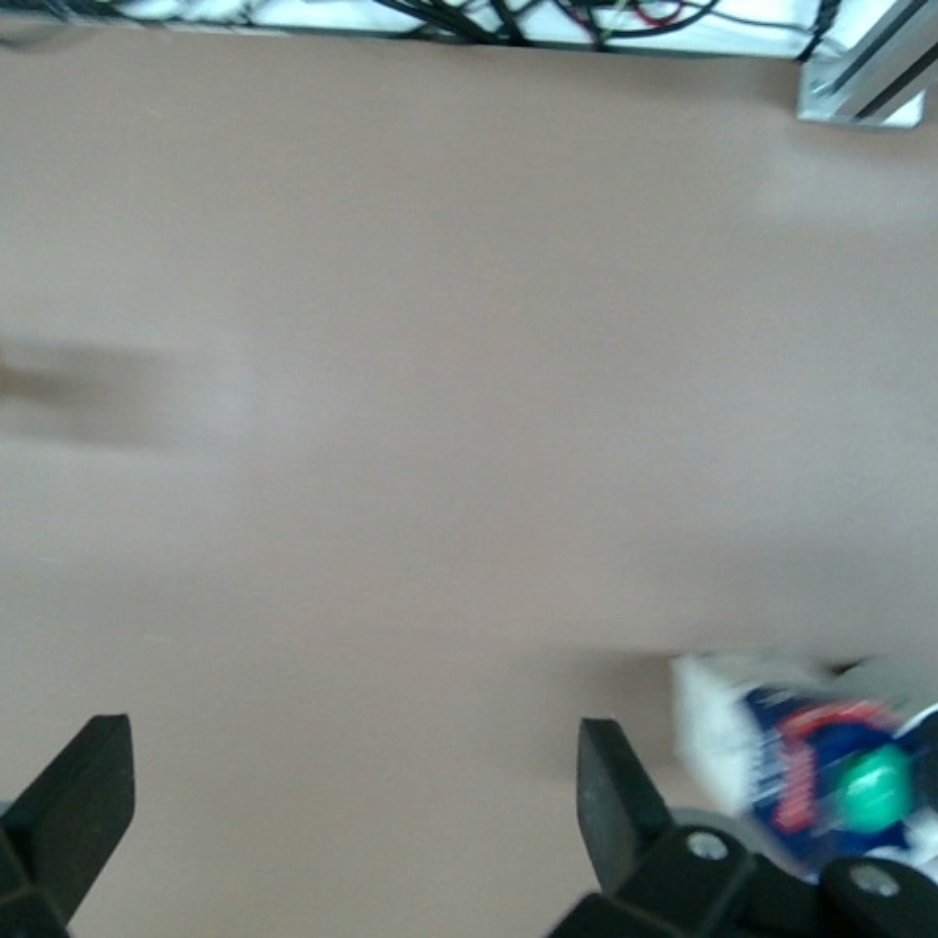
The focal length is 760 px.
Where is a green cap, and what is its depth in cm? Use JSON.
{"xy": [876, 782], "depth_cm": 35.9}
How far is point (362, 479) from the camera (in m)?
0.57
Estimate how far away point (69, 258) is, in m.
0.59
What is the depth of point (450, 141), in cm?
55.8
